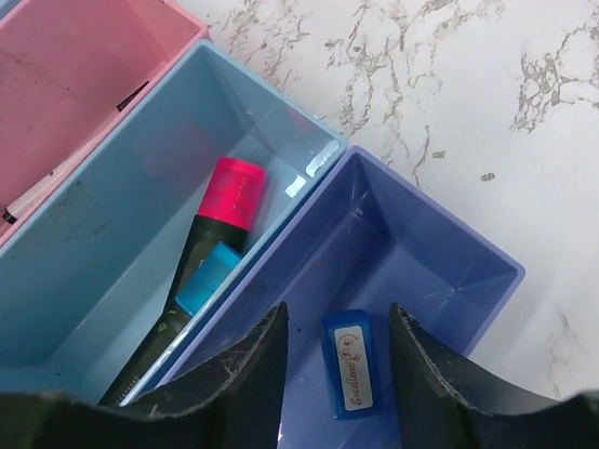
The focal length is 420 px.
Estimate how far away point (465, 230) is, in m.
0.143
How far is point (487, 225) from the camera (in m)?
0.218
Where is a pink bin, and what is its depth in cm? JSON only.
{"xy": [76, 56], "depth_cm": 20.1}
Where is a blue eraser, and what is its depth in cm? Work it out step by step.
Pixel: (347, 334)
Opposite edges: (342, 312), (359, 417)
Span in pixels = sqrt((359 - 342)^2 + (417 - 312)^2) = 106 px
Physical span ≈ 3.8 cm
Depth = focal length * physical span / span in pixels = 420 * 3.8 / 106 = 15.1 cm
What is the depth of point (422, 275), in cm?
20.9
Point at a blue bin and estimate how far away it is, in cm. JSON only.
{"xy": [369, 243], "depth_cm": 21.3}
